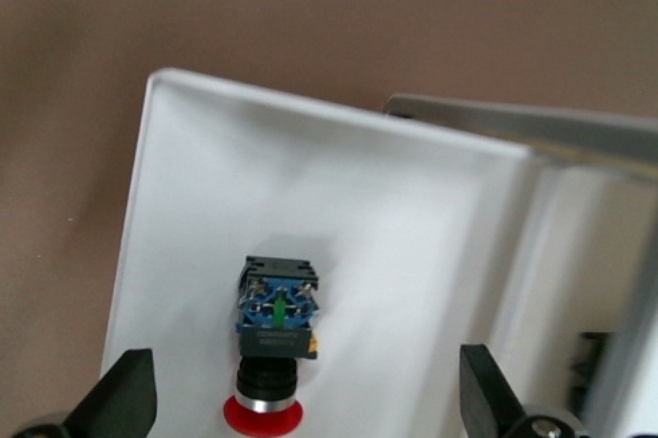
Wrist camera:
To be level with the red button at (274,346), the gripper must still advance 60 mm.
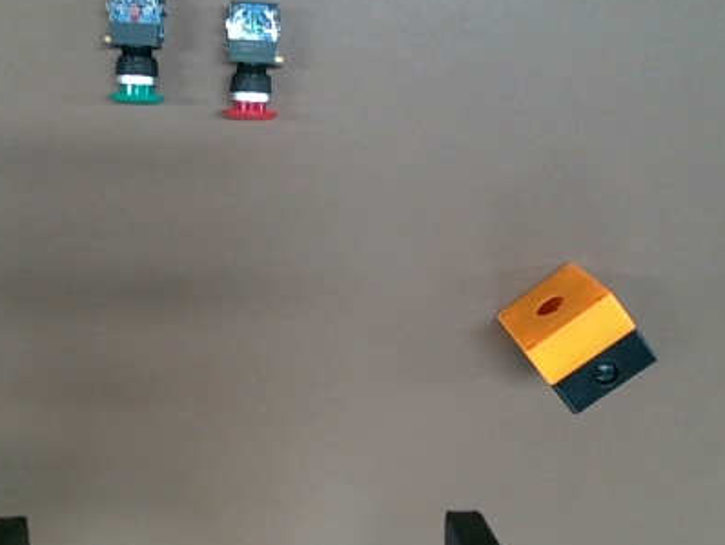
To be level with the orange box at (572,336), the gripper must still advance 324 mm.
